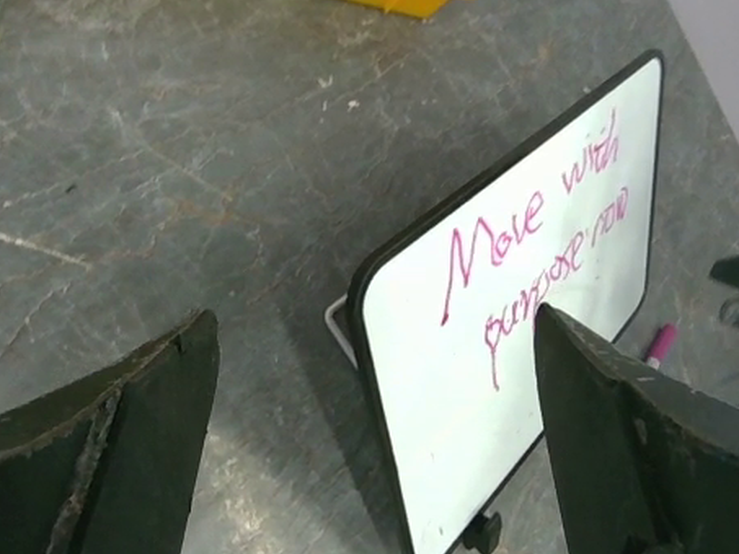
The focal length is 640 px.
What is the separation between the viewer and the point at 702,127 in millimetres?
685

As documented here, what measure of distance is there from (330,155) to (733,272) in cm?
28.6

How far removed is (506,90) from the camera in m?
0.534

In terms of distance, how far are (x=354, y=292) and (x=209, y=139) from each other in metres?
0.191

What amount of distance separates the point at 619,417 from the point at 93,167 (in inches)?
12.68

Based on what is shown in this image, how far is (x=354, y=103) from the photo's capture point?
0.447 meters

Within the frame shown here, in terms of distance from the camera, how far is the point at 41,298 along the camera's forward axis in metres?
0.317

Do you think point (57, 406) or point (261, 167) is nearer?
point (57, 406)

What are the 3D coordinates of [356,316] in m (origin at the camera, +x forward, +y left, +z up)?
(0.245, 0.005, -0.015)

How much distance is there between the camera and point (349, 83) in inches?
17.69

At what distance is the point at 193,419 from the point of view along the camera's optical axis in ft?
0.434

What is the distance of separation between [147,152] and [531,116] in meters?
0.326

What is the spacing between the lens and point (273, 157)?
15.86 inches

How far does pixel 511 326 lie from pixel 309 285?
125mm

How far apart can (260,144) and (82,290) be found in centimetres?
14.0

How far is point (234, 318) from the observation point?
0.364 m

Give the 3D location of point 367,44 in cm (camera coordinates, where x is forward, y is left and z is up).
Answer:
(46.8, 0.1, 17.3)

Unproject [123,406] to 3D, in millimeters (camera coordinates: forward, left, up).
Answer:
(98, 37, -19)

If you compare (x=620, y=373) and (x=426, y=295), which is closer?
(x=620, y=373)

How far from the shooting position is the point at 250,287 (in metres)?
0.373

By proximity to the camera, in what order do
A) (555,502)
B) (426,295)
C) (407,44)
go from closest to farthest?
(426,295), (555,502), (407,44)

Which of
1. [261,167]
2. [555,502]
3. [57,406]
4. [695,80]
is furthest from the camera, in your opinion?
[695,80]

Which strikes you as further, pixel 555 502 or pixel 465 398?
pixel 555 502
